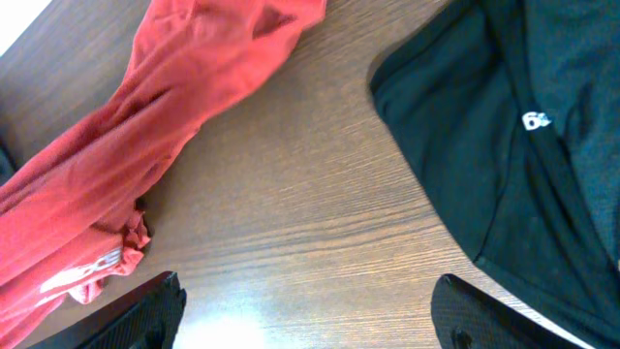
Which sideways direction is toward the black garment seen at (457, 105) for the gripper, left or right?
right

To bring the red cloth seen at (214, 44) to the black garment seen at (457, 105), is the motion to the right or to the left in the image?
right

vertically in the picture, does the red cloth seen at (214, 44) go down or up to reach the black garment seen at (457, 105)?
down

